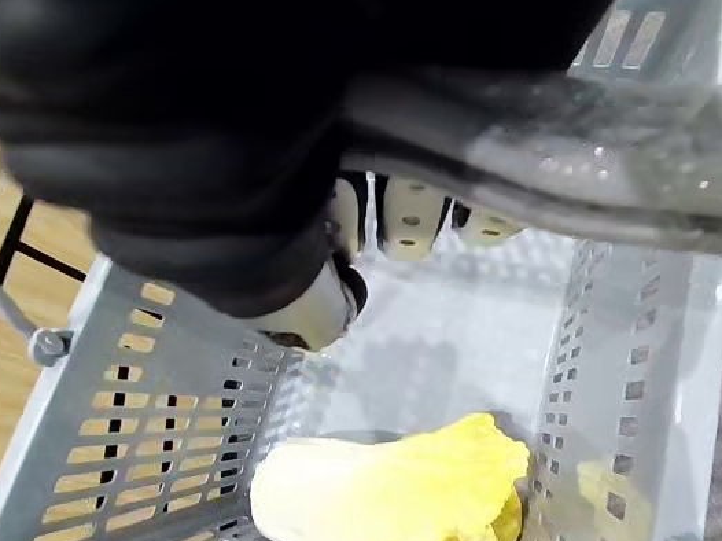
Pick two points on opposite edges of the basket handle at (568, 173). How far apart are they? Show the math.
Physical span: about 2.3 cm
Endpoints: (565, 233), (575, 74)
Apparent span = sqrt((575 - 565)^2 + (233 - 74)^2) = 159 px
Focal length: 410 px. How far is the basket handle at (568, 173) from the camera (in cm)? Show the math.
Distance from the camera = focal length * physical span / apparent span = 410 * 2.3 / 159 = 5.9 cm
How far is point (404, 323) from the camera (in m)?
0.347
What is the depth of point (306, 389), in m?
0.362
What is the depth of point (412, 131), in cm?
6.4
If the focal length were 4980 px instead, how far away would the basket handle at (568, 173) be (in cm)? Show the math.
Distance from the camera = focal length * physical span / apparent span = 4980 * 2.3 / 159 = 72.0 cm
